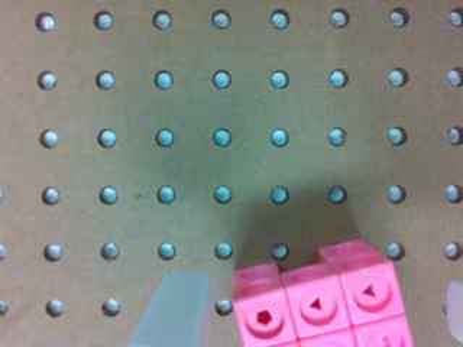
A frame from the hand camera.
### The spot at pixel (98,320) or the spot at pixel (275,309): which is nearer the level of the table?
The spot at pixel (98,320)

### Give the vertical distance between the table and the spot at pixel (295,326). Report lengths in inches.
1.6 in

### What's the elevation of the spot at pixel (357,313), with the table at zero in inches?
1.6 in

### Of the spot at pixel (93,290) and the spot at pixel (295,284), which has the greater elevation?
The spot at pixel (295,284)

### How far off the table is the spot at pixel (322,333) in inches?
1.6 in

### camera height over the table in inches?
7.7 in

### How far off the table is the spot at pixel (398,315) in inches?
1.6 in

